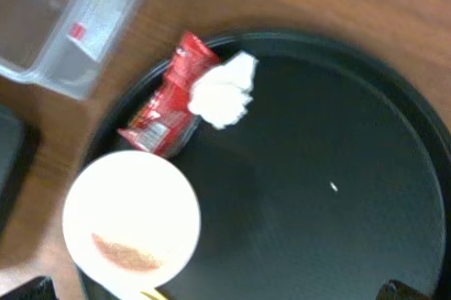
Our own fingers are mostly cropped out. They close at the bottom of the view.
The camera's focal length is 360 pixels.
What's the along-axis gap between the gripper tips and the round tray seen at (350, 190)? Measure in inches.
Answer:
8.8 inches.
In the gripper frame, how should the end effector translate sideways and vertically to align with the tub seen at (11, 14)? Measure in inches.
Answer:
9.2 inches to the left and 2.4 inches up.
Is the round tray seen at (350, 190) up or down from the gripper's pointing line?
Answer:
Down.
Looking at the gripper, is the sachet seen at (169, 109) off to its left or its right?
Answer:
Left.
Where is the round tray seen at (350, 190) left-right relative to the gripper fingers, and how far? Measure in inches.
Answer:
4.9 inches to the right.
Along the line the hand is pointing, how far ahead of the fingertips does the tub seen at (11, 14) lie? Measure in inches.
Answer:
14.3 inches.
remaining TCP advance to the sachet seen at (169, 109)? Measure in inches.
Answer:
10.5 inches.
